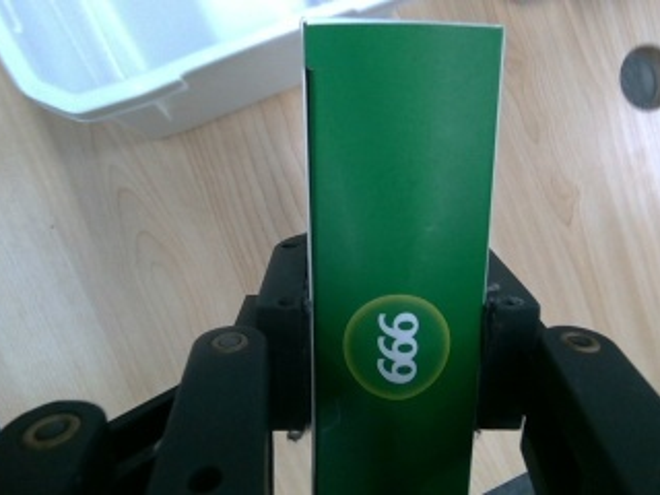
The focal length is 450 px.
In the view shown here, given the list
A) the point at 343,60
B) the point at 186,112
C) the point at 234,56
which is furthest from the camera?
the point at 186,112

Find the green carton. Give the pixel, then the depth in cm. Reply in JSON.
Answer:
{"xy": [401, 207], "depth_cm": 7.4}

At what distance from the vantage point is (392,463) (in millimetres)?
84

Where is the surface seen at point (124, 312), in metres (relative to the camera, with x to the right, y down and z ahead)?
(-0.131, 0.042, 0.290)

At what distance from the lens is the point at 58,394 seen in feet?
0.944

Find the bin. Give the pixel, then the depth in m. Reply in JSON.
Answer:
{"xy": [141, 93], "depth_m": 0.162}

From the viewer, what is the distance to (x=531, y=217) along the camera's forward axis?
32.8cm

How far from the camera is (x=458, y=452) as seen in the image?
0.272 ft

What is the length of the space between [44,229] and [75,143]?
0.057 metres

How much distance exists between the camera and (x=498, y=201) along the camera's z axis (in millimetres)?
323

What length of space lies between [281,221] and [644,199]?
11.08 inches

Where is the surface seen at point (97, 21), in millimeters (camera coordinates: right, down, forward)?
(-141, -138, 275)

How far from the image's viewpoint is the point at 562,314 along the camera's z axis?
0.338 m

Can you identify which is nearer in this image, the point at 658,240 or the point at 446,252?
the point at 446,252

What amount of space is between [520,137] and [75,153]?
0.300 m

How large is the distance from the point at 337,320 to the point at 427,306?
16 mm

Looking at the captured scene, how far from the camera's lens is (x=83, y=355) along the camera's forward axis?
28.8cm

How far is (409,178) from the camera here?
7.3cm

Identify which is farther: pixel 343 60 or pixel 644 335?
pixel 644 335
